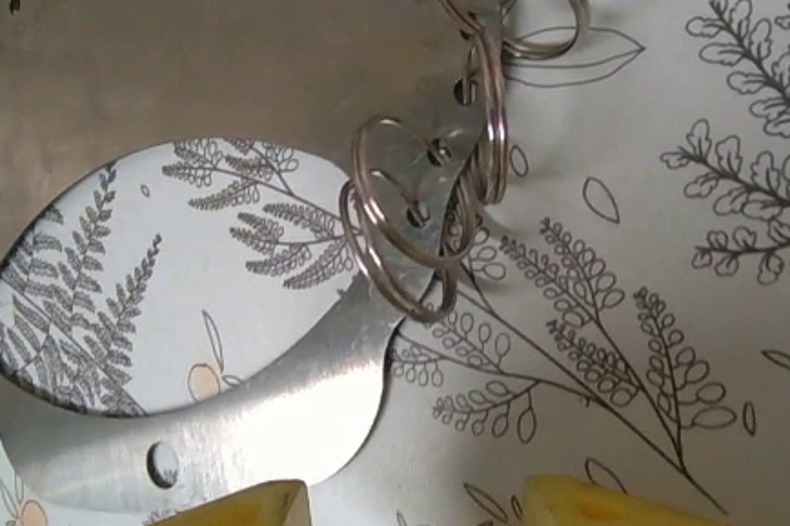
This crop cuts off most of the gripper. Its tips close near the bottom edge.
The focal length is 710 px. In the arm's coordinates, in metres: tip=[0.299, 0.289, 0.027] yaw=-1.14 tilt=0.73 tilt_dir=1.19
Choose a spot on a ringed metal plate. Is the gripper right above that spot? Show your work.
Ringed metal plate: at (239, 77)
Going straight down, the gripper lands at: (463, 486)
Offset right in the picture: about -0.043 m
Offset up in the picture: about 0.068 m
Picture right, in the arm's axes = (cos(yaw), sin(yaw)) = (cos(-1.14), sin(-1.14)) = (0.418, -0.909)
Picture up, in the arm's axes = (-sin(yaw), cos(yaw)) = (0.909, 0.418)
Move = offset right * picture right + offset up * picture up = -0.043 * (0.418, -0.909) + 0.068 * (0.909, 0.418) = (0.044, 0.068) m
Target = tip + move = (0.299, 0.289) + (0.044, 0.068) = (0.343, 0.357) m
Distance to move = sqrt(0.044^2 + 0.068^2) = 0.081 m
Lined up (within 0.02 m)? 0.081 >= 0.02, so no
